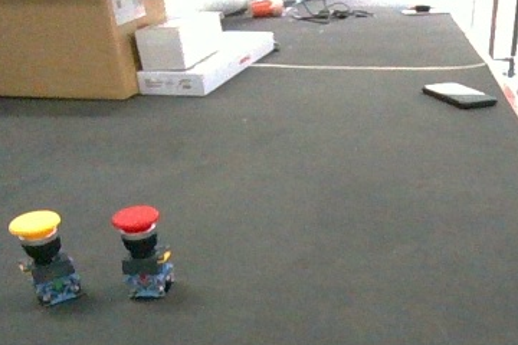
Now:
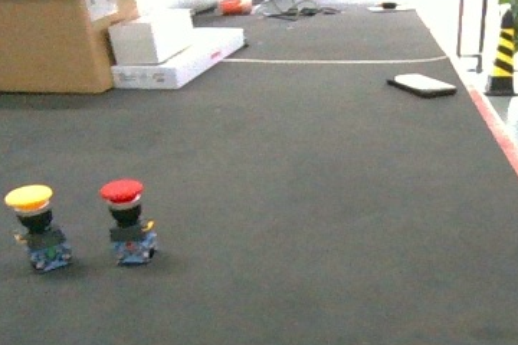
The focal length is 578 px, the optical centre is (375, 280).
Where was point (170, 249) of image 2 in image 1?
[188, 281]
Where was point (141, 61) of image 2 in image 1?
[168, 66]
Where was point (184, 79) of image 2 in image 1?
[212, 86]
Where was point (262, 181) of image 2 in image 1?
[290, 202]
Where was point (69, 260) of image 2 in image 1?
[78, 293]
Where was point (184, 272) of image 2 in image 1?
[203, 310]
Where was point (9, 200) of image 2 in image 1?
[14, 228]
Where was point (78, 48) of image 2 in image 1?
[103, 52]
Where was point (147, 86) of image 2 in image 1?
[173, 93]
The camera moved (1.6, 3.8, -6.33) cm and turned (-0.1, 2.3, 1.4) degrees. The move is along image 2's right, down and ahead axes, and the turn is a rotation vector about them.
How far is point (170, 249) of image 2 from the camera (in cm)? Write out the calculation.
In image 1: (188, 281)
Lens distortion: small
Without the rotation = (188, 281) rotated by (0.1, -2.3, -1.4) degrees = (162, 285)
Disparity in y = 285 - 249 = 36 px
Pixels from centre = 285 - 280 = 5 px
Depth = (focal length · move down - pixels from centre · move ahead) / disparity = (578 · 3.8 - 5 · (-6.33)) / 36 = (2196.4 - (-31.65)) / 36 = 2228.05 / 36 = 61.9 cm
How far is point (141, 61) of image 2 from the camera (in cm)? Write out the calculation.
In image 1: (168, 66)
Lens distortion: small
Without the rotation = (168, 66) rotated by (0.1, -2.3, -1.4) degrees = (136, 67)
Disparity in y = 67 - 61 = 6 px, too small to triangulate
Depth by eye ≈ 122.1 cm
